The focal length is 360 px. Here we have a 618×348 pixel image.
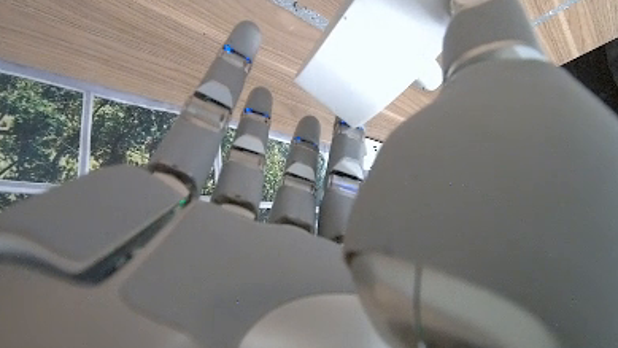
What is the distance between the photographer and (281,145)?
2.394ft

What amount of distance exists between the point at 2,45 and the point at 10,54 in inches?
0.62

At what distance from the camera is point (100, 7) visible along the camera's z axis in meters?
0.382

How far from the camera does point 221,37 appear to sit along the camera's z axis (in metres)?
0.455

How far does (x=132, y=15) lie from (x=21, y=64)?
156 millimetres

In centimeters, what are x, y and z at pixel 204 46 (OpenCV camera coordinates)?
(-13.8, -15.6, 46.6)

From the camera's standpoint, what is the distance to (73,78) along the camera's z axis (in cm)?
47.1

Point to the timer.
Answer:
[404, 10]

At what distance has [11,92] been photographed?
0.426 m

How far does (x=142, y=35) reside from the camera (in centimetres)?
42.8

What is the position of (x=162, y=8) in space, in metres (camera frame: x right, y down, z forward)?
(-0.165, -0.174, 0.399)

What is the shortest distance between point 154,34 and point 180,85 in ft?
0.340

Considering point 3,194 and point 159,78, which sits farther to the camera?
point 159,78

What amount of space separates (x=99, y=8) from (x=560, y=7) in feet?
2.143

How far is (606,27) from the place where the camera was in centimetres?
61.6

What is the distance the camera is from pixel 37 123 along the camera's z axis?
43.5cm
